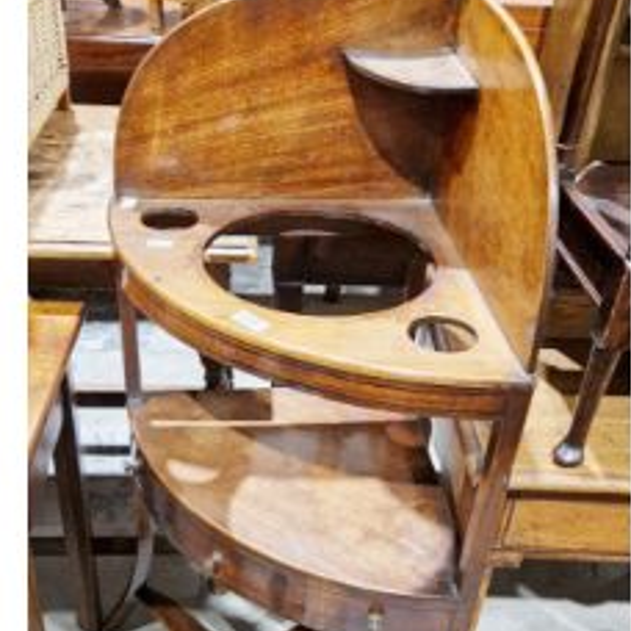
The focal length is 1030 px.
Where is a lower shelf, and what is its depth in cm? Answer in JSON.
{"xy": [305, 507], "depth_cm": 133.6}
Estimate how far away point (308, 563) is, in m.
1.25
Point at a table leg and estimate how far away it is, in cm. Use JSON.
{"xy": [76, 516], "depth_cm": 166.4}
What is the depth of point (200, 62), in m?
1.27
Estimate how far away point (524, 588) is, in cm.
203.9
